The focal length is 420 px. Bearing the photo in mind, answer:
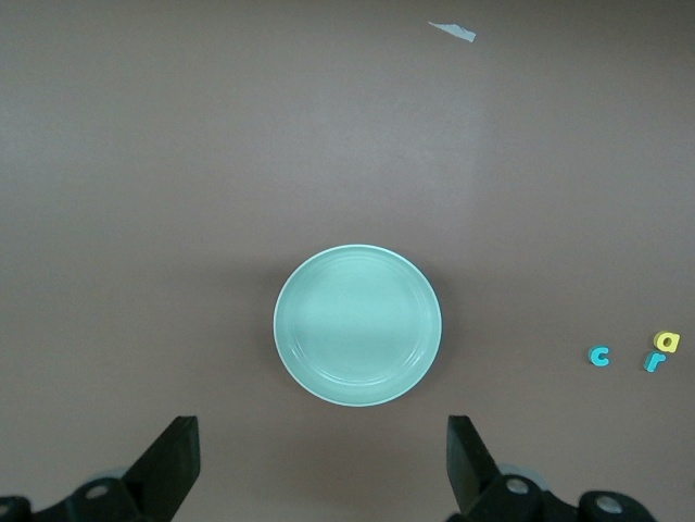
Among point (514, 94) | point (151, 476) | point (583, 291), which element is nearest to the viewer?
point (151, 476)

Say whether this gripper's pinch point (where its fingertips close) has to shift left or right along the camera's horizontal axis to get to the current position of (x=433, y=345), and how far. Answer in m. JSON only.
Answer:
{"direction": "right", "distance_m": 0.108}

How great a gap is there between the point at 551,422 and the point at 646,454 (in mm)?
132

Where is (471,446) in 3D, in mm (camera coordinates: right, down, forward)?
(36, 54, 125)

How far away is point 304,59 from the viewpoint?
47.5cm

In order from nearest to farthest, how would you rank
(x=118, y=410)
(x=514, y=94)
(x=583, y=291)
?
(x=514, y=94) → (x=583, y=291) → (x=118, y=410)

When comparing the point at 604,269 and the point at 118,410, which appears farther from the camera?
the point at 118,410

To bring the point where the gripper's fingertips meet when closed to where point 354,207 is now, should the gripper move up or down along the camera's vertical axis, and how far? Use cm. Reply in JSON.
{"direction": "up", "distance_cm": 13.1}

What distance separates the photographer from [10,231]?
512 millimetres

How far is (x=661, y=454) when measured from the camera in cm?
53.6

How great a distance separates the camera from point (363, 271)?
1.655 feet

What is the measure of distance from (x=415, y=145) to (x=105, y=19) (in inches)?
14.95

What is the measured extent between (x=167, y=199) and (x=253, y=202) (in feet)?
0.34

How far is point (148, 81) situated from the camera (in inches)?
18.98

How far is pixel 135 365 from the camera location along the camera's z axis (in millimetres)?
534

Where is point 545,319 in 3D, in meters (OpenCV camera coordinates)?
(0.239, 0.065, 0.513)

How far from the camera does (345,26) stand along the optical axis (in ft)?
1.54

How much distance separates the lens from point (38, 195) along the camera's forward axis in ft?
1.65

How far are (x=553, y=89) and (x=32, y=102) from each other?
603 millimetres

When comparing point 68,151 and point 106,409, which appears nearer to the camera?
point 68,151

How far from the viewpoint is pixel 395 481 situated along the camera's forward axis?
549mm

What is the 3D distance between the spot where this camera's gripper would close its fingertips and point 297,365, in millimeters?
354

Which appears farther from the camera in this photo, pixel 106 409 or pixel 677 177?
pixel 106 409

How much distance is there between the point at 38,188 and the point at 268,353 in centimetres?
34.2

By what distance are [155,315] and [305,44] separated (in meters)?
0.37

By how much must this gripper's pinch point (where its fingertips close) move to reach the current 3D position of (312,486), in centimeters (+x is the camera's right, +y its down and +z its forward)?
(-4.1, 22.9, 38.9)

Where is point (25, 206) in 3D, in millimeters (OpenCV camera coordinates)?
(-395, -72, 507)
